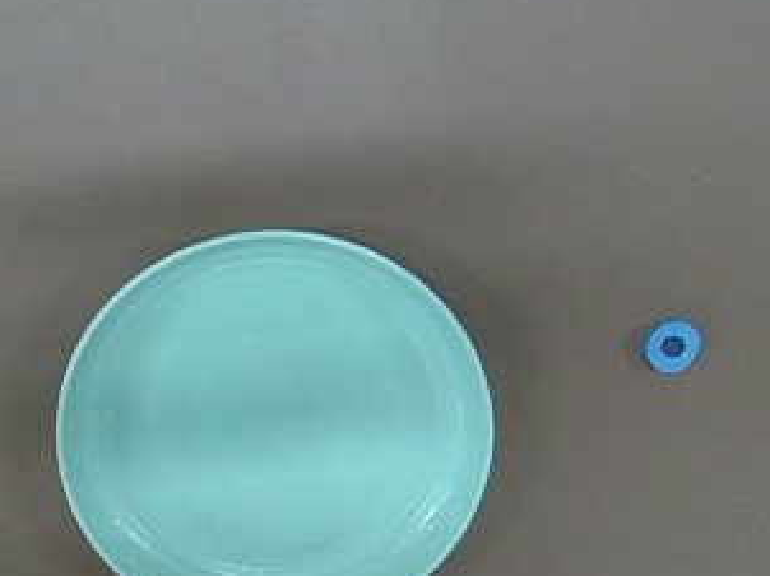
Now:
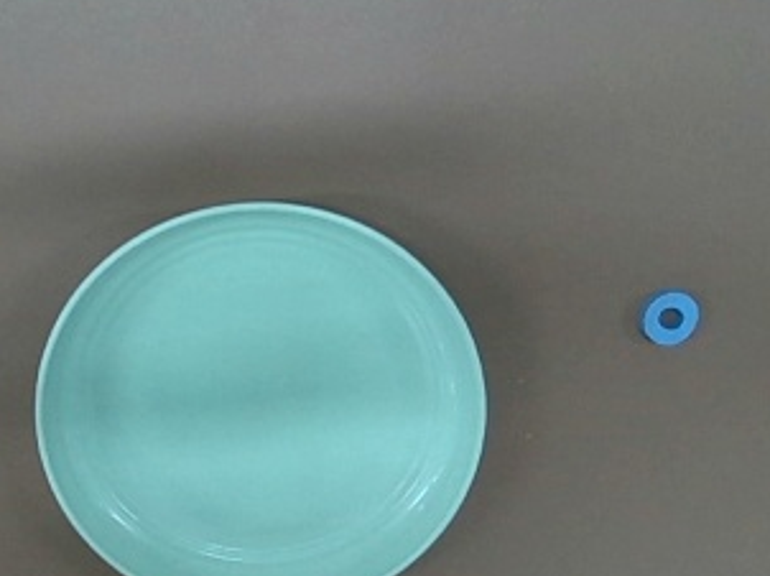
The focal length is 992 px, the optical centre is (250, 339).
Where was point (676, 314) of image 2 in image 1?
[678, 343]
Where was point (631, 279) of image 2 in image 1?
[633, 308]
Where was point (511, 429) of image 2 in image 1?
[517, 453]
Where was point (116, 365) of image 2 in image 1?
[134, 386]
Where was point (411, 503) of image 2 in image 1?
[420, 524]
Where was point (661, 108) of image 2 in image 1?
[664, 144]
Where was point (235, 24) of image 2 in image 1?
[255, 59]
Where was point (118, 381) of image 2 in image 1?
[136, 401]
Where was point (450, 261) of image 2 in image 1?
[459, 289]
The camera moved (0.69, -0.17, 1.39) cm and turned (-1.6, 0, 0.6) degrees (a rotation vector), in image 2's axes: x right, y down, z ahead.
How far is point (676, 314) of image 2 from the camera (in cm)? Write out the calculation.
Same point in image 1: (678, 343)
Lens distortion: small
With the camera's turn undone = (678, 343) rotated by (1.6, 0, -0.6) degrees = (678, 311)
Parallax in y = 311 - 314 = -3 px, too small to triangulate
Estimated depth ~ 44.4 cm
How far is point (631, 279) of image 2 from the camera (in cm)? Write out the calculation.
Same point in image 1: (633, 308)
Lens distortion: small
With the camera's turn undone = (633, 308) rotated by (1.6, 0, -0.6) degrees = (633, 276)
Parallax in y = 276 - 279 = -3 px, too small to triangulate
Estimated depth ~ 44.2 cm
